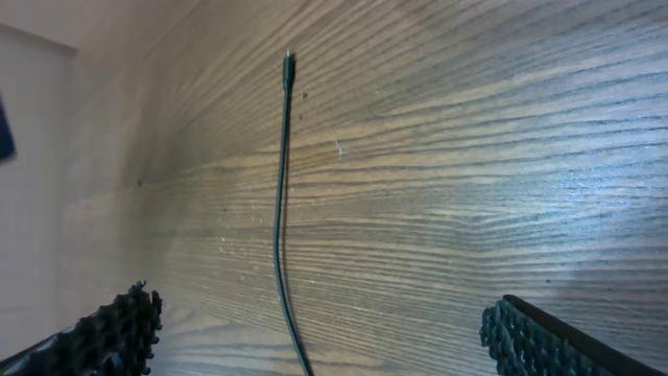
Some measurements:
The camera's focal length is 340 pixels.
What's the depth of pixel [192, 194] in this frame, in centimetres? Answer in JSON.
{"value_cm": 39.7}
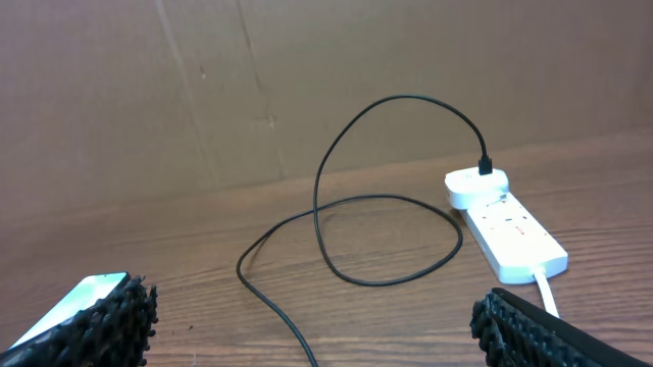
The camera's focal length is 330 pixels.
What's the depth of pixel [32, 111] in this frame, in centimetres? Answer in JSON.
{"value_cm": 66.8}
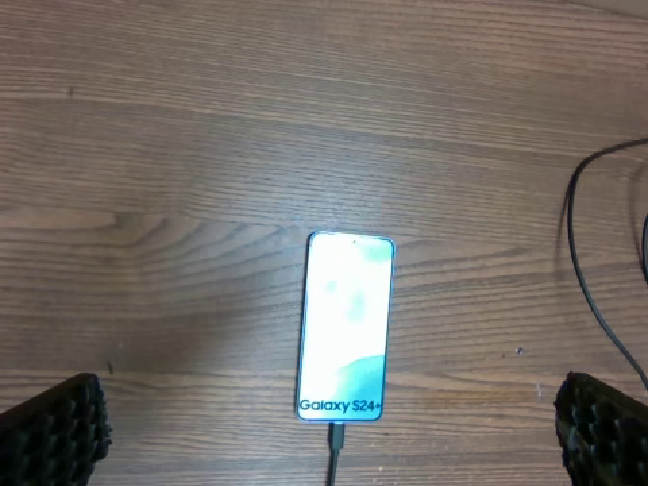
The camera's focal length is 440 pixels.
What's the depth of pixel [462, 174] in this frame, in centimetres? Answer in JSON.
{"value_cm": 41.4}
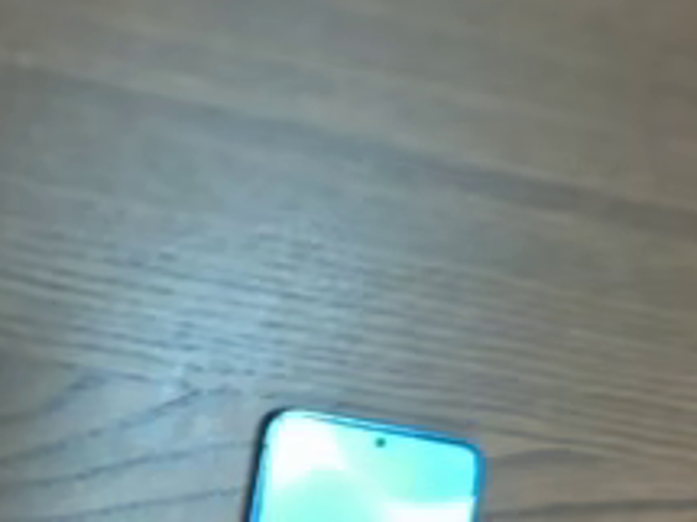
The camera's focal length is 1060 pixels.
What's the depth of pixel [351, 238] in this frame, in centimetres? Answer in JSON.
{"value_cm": 35.1}
